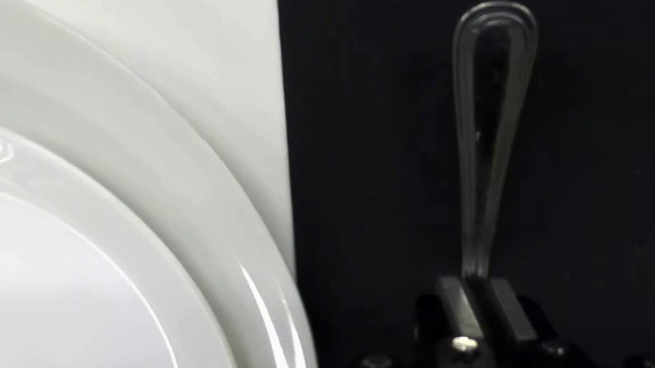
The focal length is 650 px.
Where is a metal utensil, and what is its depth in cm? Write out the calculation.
Position in the image: (495, 16)
Endpoints: (495, 1), (495, 230)
Apparent size = 230 - 1 = 229 px
True size ≈ 6.1 cm
Depth = focal length * true size / apparent size = 650 * 6.1 / 229 = 17.3 cm
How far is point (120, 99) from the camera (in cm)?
16.8
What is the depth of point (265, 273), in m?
0.186
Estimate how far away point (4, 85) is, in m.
0.171
